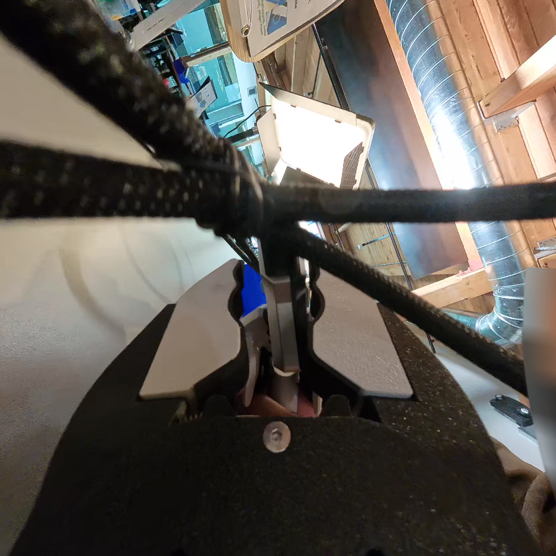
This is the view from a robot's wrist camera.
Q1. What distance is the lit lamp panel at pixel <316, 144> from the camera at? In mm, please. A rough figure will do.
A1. 611

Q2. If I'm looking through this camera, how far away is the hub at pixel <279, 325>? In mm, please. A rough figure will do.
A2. 108

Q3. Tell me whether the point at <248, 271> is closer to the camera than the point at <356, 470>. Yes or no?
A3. no

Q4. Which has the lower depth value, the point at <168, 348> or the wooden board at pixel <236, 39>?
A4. point at <168, 348>

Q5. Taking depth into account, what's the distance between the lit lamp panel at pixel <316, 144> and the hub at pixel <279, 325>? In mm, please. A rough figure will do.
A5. 632

